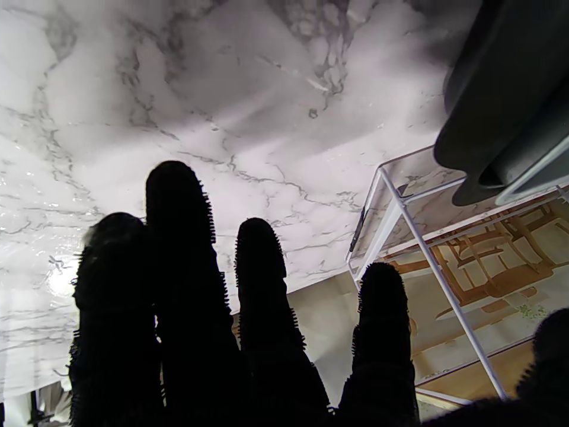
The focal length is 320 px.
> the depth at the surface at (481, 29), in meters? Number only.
0.148
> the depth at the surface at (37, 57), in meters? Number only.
0.101
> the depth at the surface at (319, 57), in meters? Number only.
0.137
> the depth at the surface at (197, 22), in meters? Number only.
0.109
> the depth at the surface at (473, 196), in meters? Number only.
0.173
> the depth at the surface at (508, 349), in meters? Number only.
0.355
